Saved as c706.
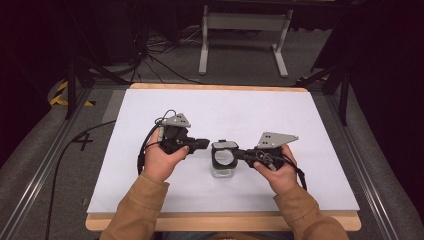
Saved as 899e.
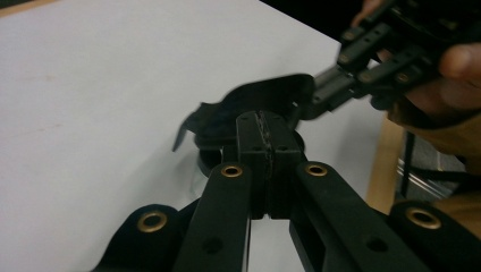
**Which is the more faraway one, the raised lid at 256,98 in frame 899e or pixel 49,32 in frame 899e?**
Pixel 49,32 in frame 899e.

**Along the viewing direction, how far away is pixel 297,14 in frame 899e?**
60 cm.

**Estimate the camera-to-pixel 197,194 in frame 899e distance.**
24 cm.

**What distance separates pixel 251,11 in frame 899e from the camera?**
49 cm.

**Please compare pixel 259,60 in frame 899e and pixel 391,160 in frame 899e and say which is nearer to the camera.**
Pixel 391,160 in frame 899e.

